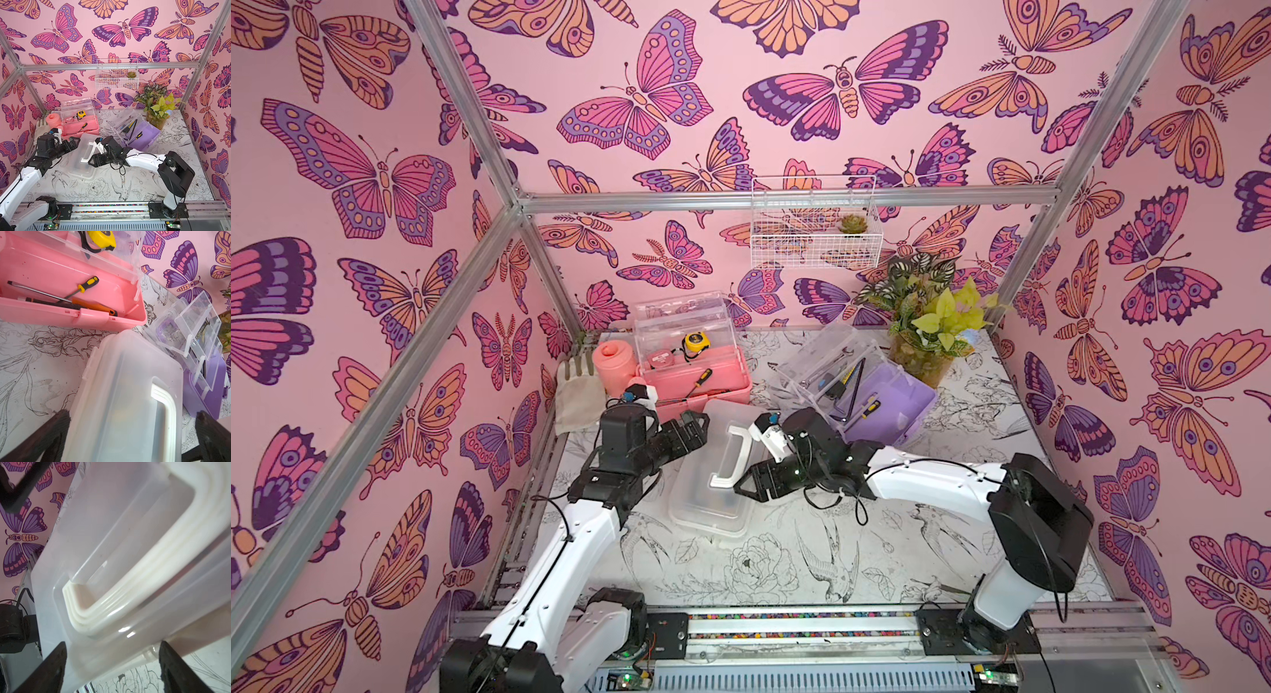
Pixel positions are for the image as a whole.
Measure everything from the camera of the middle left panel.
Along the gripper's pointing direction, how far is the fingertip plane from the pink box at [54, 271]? Looks like 9.7 in.
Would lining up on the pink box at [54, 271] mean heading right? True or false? False
